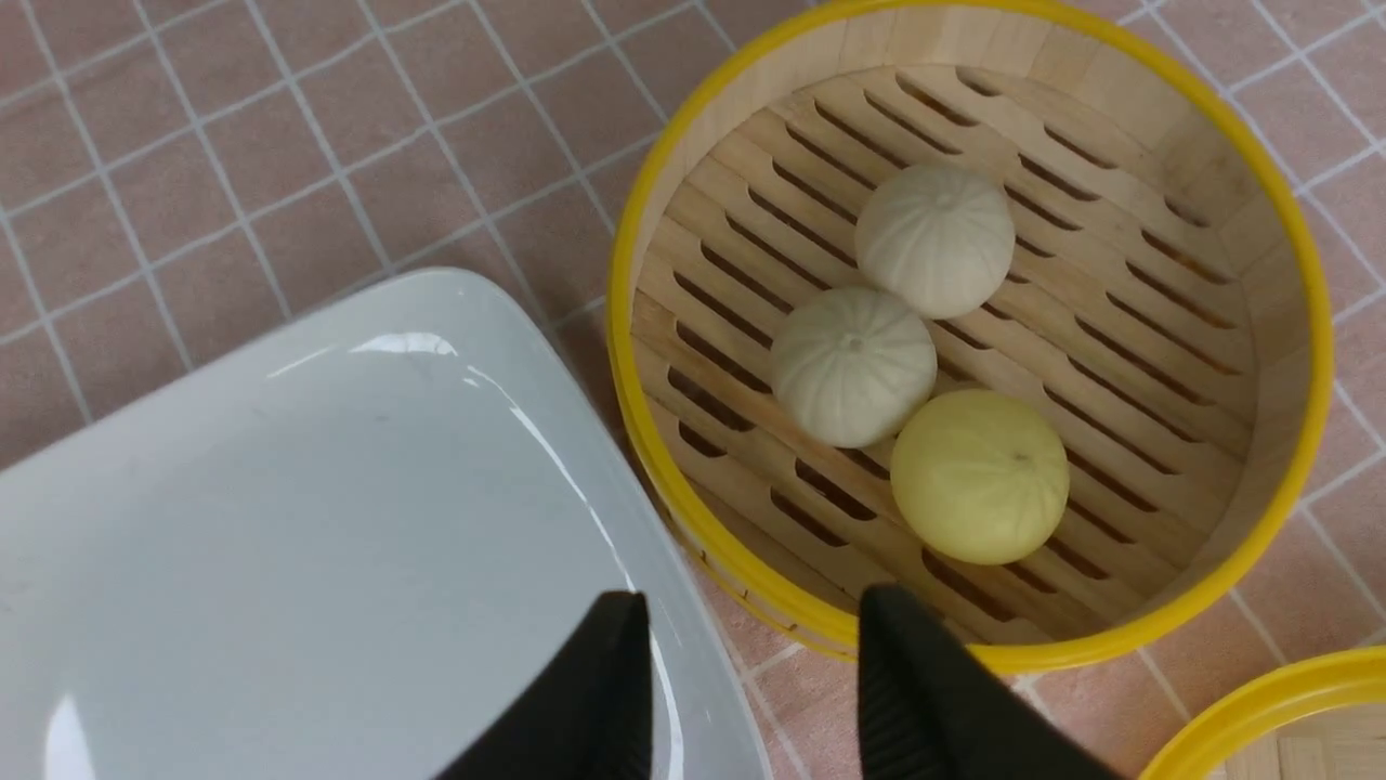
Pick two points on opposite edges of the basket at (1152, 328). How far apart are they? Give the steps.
Physical size ≈ 22.2 cm
Edges: (609, 336), (1330, 336)
Size in pixels = 1330 - 609 = 721 px
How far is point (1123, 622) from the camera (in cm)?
28.1
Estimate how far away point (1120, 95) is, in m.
0.34
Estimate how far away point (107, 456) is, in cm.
34.6
